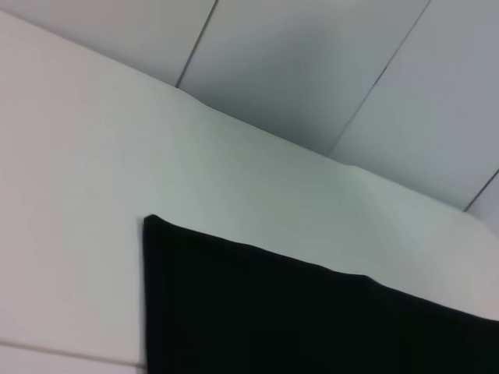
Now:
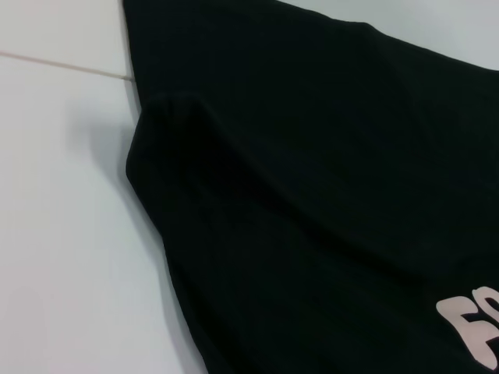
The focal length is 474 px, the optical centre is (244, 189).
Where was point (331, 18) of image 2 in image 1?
[332, 270]
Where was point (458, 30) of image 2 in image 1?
[454, 272]
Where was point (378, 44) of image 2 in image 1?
[380, 297]
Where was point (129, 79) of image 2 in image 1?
[142, 366]
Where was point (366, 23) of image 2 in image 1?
[365, 276]
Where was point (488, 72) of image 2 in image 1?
[488, 322]
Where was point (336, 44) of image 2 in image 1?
[341, 301]
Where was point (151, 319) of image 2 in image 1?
out of view
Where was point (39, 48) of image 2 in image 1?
[60, 336]
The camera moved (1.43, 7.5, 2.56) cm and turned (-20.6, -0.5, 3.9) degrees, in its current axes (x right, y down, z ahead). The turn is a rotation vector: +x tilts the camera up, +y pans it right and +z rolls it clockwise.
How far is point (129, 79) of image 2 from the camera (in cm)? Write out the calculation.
In image 1: (142, 366)
Lens distortion: small
With the camera's turn undone = (142, 366) rotated by (20.6, 0.5, -3.9) degrees = (159, 194)
Parallax in y = 194 - 79 = 115 px
Pixels from centre = 194 - 189 = 5 px
Depth = (focal length * move down - pixels from centre * move ahead) / parallax = (474 * 7.5 - 5 * 2.56) / 115 = (3555 - 12.8) / 115 = 3542.2 / 115 = 30.8 cm
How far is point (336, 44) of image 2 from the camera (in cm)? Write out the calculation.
In image 1: (341, 301)
Lens distortion: small
With the camera's turn undone = (341, 301) rotated by (20.6, 0.5, -3.9) degrees = (345, 121)
Parallax in y = 121 - 44 = 77 px
Pixels from centre = 121 - 189 = -68 px
Depth = (focal length * move down - pixels from centre * move ahead) / parallax = (474 * 7.5 - (-68) * 2.56) / 77 = (3555 - (-174.08)) / 77 = 3729.08 / 77 = 48.4 cm
